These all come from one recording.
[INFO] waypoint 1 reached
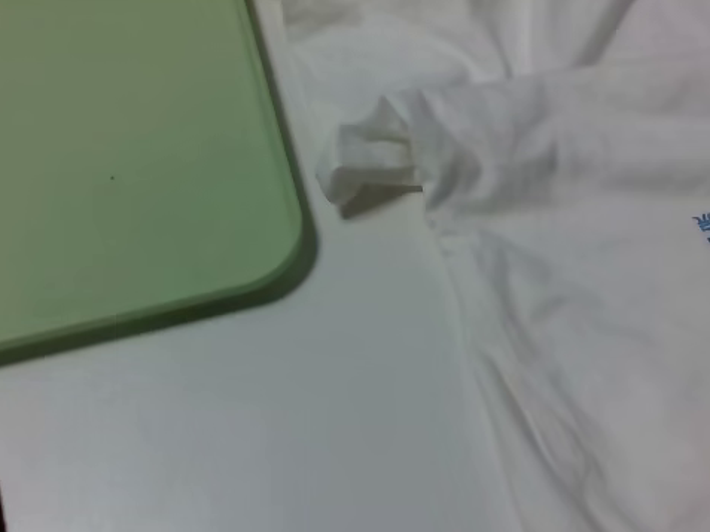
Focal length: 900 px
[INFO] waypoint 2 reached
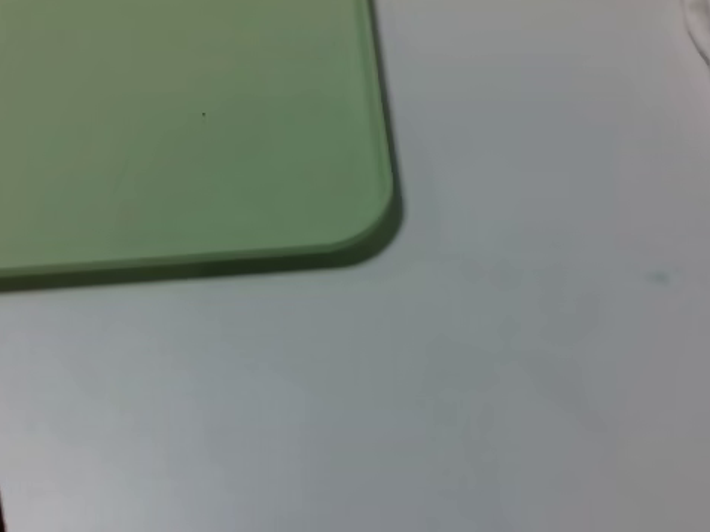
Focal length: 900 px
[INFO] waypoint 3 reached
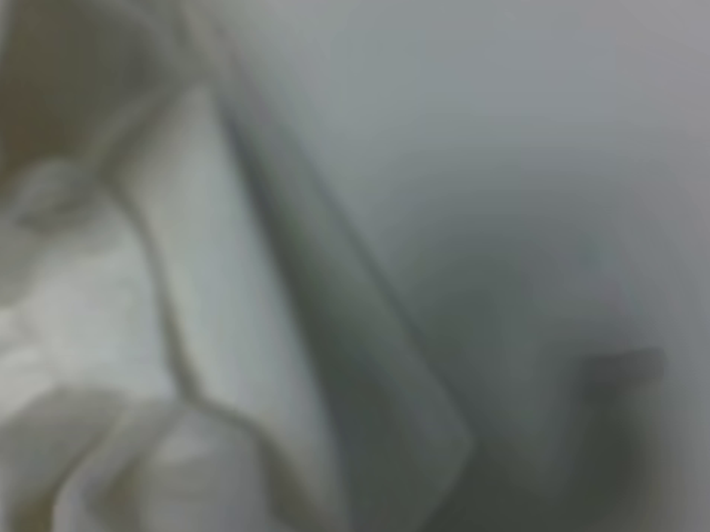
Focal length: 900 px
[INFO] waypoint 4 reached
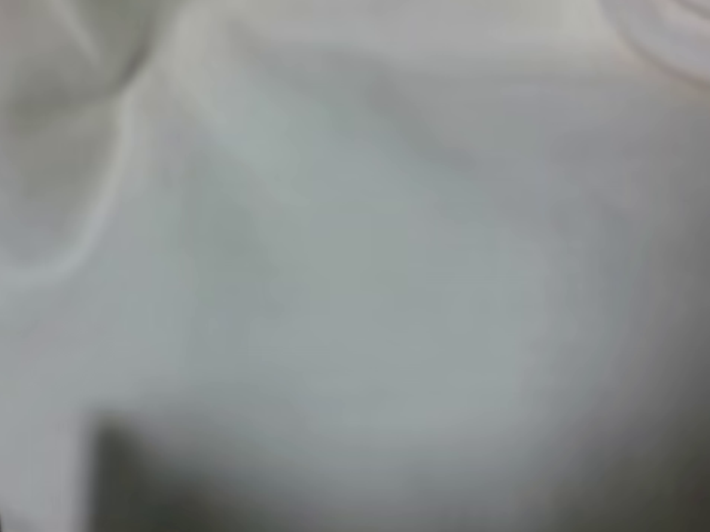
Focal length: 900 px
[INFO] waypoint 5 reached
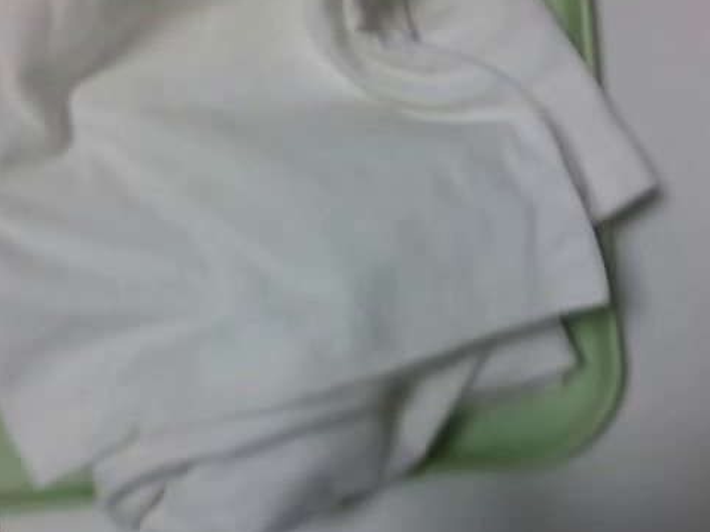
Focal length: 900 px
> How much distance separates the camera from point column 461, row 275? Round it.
25 centimetres
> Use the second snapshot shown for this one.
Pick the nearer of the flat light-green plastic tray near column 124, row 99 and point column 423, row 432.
Point column 423, row 432
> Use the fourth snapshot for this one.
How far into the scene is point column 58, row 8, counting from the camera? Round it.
20 centimetres
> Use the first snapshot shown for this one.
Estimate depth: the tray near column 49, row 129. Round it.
45 centimetres
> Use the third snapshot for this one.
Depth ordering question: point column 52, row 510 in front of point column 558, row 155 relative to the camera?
Yep
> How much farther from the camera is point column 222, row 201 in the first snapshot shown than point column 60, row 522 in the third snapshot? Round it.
32 centimetres
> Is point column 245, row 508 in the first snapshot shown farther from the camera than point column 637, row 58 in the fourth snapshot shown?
Yep
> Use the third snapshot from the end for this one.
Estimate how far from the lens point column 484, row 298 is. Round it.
26 centimetres
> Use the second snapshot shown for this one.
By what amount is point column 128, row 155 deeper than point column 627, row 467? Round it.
6 centimetres
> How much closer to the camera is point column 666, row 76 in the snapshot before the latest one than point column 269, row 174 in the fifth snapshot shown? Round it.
6 centimetres
